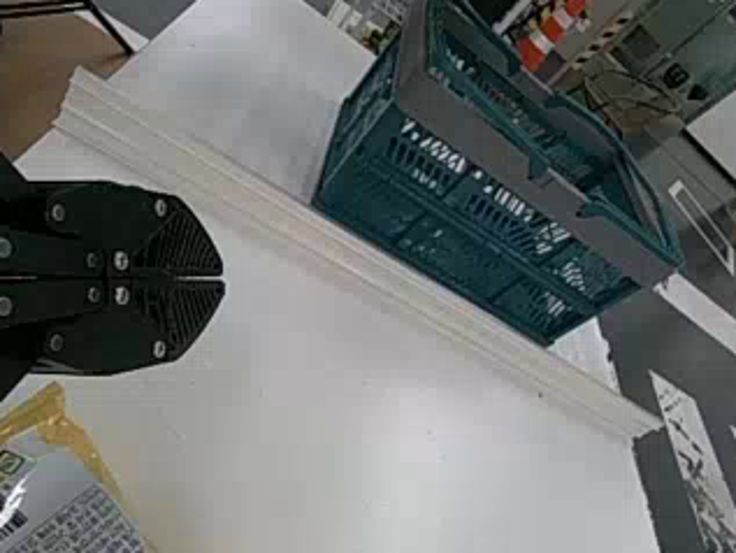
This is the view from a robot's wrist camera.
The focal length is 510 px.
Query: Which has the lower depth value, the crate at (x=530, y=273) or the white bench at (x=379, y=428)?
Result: The white bench.
